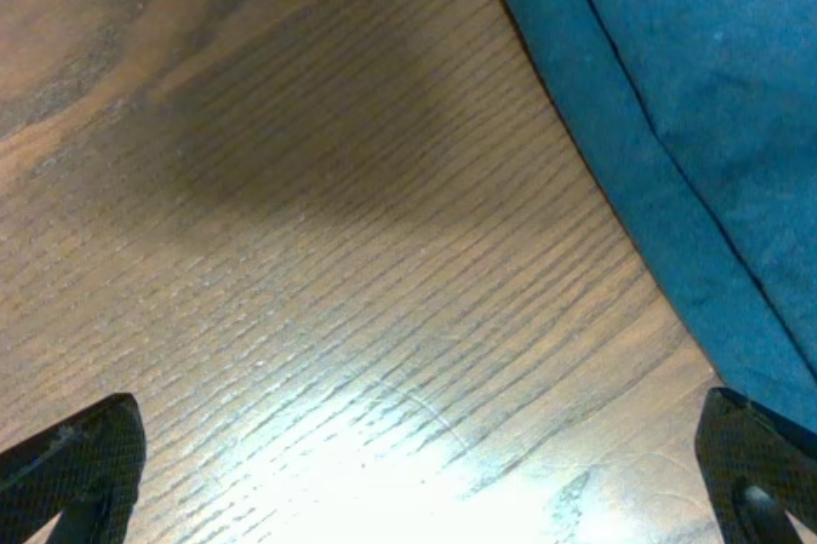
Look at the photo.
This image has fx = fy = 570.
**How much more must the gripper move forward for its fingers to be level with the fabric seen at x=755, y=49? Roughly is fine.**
12 cm ahead.

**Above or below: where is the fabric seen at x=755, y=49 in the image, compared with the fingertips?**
In the image, the fabric seen at x=755, y=49 is above the fingertips.

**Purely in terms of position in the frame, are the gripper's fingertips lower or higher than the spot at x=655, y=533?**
The gripper's fingertips are higher in the frame.

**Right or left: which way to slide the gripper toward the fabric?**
Right, that's it.

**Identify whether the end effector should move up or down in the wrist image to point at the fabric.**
Up from the camera's view.

